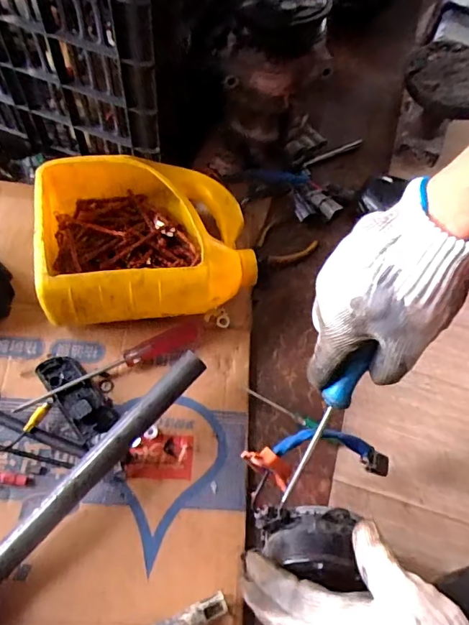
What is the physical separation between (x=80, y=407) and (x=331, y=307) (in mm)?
279

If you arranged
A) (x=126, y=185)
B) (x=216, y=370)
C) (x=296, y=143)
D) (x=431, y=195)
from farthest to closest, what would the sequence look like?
(x=296, y=143)
(x=126, y=185)
(x=216, y=370)
(x=431, y=195)

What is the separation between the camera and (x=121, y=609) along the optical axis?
0.397 m

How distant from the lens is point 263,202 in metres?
0.614

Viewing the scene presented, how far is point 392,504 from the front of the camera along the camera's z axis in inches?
18.32

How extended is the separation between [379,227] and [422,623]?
0.252 m

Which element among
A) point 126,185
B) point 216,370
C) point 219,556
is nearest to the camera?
point 219,556

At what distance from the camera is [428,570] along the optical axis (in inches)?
17.26

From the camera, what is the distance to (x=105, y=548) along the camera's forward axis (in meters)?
0.419

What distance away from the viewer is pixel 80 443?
0.454 m

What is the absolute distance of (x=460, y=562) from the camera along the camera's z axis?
447 millimetres

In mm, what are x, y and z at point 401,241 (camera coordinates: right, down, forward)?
(96, -41, 267)

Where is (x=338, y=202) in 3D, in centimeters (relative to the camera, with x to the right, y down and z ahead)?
(14.0, -14.8, 62.4)

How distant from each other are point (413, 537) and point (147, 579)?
25.8cm

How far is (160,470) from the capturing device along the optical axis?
1.496 ft

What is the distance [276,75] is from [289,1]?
74 millimetres

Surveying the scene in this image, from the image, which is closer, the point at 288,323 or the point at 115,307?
the point at 115,307

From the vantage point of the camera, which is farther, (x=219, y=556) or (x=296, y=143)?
(x=296, y=143)

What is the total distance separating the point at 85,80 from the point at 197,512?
1.572 ft

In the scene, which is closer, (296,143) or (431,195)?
(431,195)

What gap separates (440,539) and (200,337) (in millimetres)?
316

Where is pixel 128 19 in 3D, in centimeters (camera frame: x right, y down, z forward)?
(-9.5, -26.2, 41.2)

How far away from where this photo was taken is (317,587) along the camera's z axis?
0.334 metres
